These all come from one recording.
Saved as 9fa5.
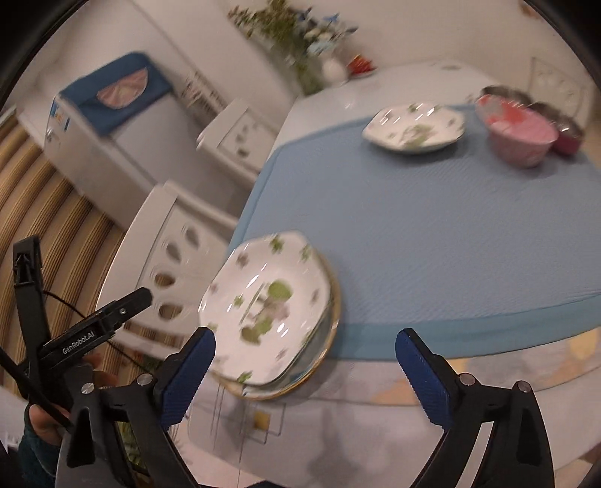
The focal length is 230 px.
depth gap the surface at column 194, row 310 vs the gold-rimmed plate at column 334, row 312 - 0.196 m
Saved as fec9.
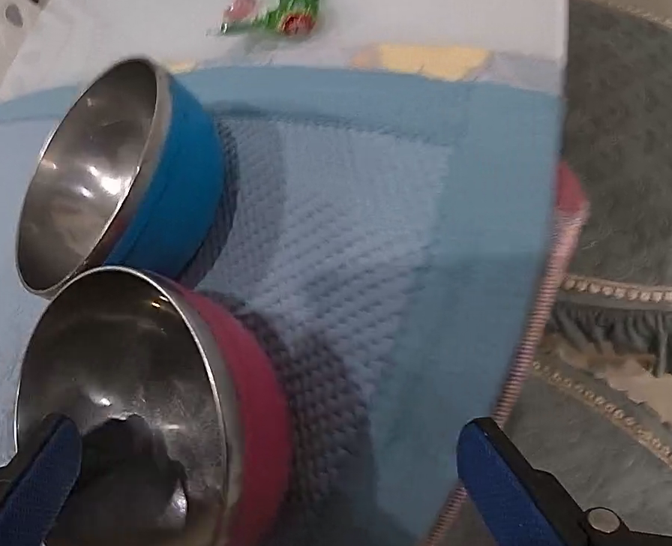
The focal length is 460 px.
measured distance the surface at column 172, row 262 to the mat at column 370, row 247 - 0.084 m
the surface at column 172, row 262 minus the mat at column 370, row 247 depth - 0.029 m
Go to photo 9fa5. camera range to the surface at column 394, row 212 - 0.284 m
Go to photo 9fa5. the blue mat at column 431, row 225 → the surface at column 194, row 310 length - 0.428 m
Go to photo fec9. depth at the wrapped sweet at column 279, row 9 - 0.226 m
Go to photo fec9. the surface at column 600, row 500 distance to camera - 0.341 m
